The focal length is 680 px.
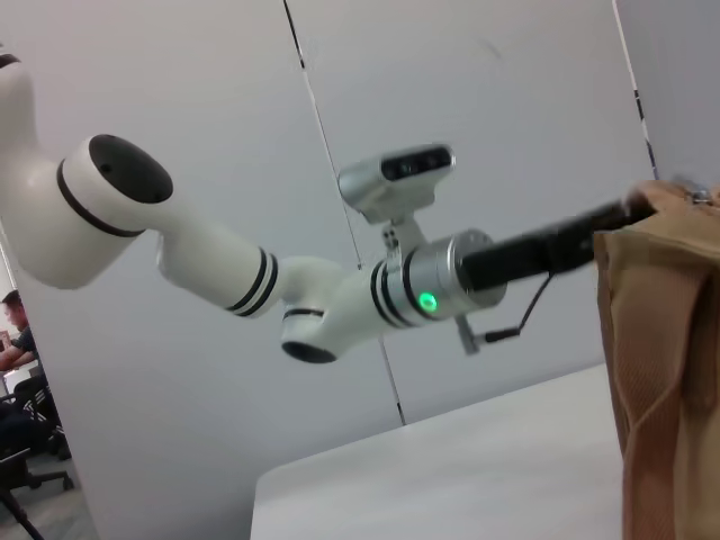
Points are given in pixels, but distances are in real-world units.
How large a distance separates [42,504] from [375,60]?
3.817 meters

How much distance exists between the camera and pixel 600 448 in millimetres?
677

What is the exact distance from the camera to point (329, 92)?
85.2cm

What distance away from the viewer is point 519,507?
0.606 m

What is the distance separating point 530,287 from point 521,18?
0.348 metres

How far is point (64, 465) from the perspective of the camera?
441.6 cm

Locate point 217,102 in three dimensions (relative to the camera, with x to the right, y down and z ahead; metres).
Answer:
(-0.183, -0.206, 0.835)

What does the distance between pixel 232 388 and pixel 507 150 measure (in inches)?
18.59

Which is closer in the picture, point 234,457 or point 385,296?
point 385,296

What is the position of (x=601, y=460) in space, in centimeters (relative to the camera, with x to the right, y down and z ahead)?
(22.1, 17.9, 65.1)

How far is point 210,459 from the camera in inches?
34.72

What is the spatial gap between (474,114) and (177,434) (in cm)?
56.0

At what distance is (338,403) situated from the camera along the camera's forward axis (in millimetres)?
897

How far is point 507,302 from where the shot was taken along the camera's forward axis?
0.909 m

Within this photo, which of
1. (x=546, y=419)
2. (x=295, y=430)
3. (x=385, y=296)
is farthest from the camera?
(x=295, y=430)

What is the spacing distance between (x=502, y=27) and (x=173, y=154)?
1.456ft

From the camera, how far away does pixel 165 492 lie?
0.878 m

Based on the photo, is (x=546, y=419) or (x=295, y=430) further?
(x=295, y=430)

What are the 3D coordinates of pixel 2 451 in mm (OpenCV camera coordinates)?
(-2323, 1148, 4379)

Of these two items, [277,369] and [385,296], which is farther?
[277,369]

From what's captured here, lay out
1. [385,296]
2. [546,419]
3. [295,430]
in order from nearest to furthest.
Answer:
[385,296]
[546,419]
[295,430]

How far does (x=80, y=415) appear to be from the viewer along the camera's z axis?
0.860 metres

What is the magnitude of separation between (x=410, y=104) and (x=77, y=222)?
504mm
